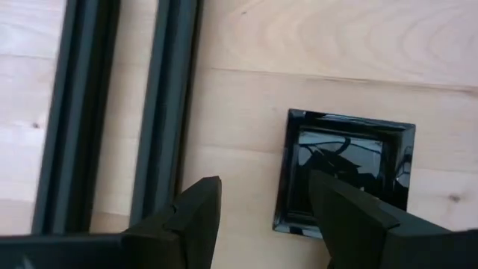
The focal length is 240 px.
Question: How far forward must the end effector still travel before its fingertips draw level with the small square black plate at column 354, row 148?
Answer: 0.013 meters

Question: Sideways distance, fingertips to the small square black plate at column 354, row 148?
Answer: 0.045 meters to the right

